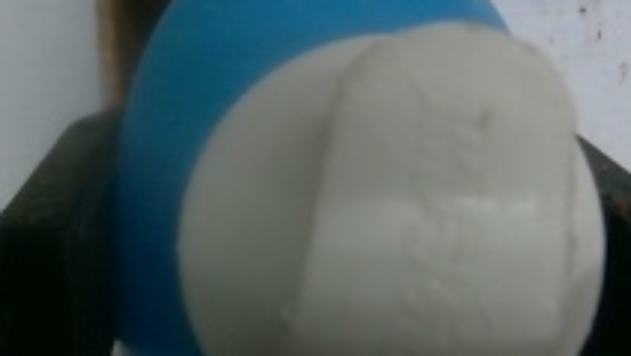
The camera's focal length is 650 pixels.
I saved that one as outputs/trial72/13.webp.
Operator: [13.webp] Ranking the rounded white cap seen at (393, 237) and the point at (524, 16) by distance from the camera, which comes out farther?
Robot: the point at (524, 16)
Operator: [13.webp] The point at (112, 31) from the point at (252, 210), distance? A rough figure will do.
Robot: 15 centimetres
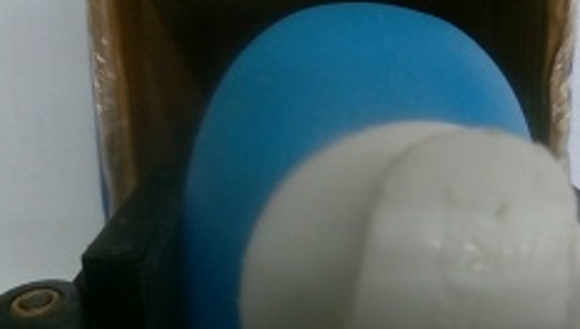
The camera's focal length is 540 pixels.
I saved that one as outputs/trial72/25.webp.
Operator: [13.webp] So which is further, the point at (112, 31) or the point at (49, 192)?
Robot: the point at (112, 31)
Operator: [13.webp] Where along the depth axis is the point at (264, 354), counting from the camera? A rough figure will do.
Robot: 6 centimetres
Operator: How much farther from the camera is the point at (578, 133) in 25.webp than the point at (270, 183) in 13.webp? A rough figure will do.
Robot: 22 centimetres
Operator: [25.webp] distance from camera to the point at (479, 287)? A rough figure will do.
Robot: 6 centimetres
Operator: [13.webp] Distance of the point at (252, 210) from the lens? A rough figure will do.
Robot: 6 centimetres
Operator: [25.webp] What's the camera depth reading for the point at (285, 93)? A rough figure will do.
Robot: 8 centimetres
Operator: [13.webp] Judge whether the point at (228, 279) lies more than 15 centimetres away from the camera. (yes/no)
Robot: no
